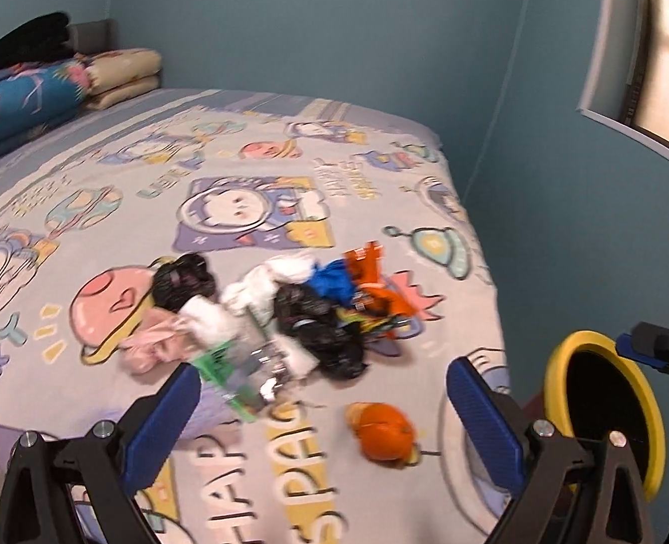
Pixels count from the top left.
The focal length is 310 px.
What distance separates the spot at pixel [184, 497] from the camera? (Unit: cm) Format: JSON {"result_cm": 17.3}
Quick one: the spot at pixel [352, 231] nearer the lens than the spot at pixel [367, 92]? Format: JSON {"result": true}
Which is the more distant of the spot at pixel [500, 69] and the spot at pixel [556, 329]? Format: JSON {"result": "spot at pixel [500, 69]"}
